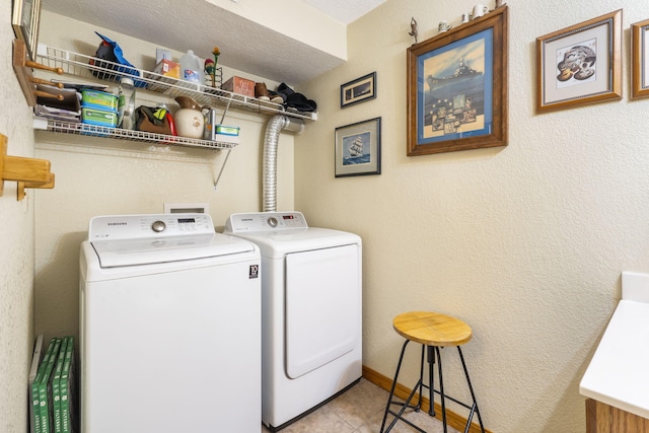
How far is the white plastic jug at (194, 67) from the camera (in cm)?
193.1
